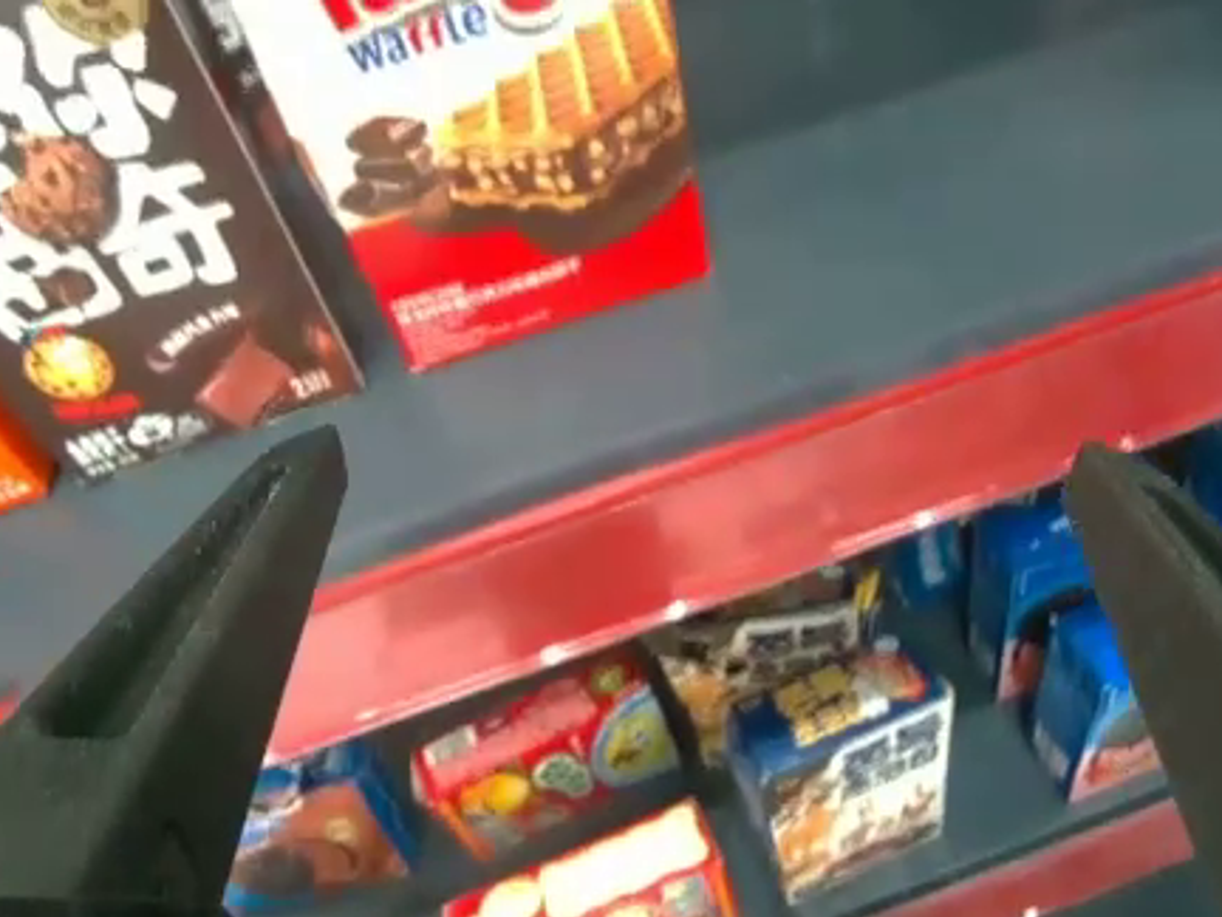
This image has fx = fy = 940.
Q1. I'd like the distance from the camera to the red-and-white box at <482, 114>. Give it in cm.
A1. 23.4cm

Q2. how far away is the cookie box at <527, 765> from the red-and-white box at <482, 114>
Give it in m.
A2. 0.407m

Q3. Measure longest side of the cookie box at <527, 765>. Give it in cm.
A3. 14.3cm

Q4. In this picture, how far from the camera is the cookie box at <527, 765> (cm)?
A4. 55.8cm

